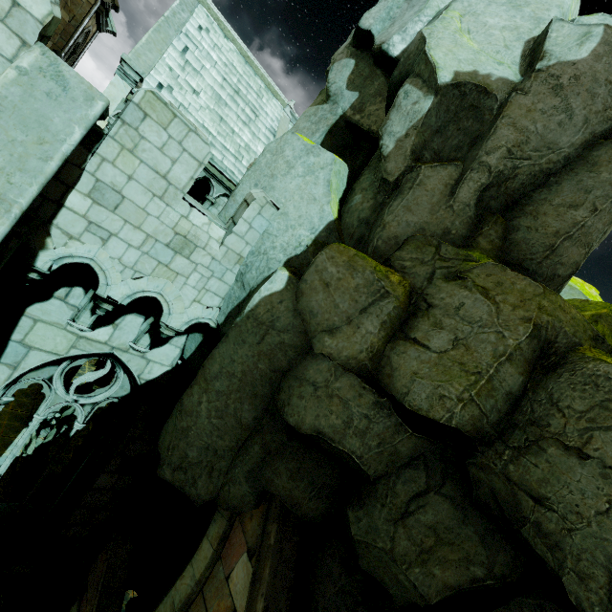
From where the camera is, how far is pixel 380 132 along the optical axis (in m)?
6.75

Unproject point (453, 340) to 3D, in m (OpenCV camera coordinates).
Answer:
(2.15, 0.51, 4.45)

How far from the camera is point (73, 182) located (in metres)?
4.71

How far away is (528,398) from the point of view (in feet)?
12.8

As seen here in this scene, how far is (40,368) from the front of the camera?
6.54m

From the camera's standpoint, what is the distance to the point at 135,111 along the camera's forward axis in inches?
188

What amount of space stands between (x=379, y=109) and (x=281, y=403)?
8.18 m

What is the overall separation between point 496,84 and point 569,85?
4.00 feet

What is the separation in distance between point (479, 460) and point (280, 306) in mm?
3818

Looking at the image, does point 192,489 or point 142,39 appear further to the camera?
point 142,39

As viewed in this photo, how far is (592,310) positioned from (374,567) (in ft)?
17.0

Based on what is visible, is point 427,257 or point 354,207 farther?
point 354,207

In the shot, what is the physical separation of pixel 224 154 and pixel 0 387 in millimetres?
10175

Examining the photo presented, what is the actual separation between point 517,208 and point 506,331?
340 cm

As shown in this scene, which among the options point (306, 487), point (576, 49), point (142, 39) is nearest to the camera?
point (306, 487)

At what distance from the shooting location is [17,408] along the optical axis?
18.3m

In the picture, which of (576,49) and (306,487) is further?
(576,49)

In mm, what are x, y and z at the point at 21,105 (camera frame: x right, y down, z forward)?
(-3321, -2339, 3572)

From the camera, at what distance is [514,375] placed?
3838mm

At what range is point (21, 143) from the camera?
351 cm

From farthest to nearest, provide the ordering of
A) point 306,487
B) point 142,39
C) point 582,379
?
1. point 142,39
2. point 306,487
3. point 582,379

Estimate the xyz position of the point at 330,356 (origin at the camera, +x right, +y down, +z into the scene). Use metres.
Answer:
(0.42, 0.87, 5.32)

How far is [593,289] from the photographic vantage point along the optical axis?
44.6 ft
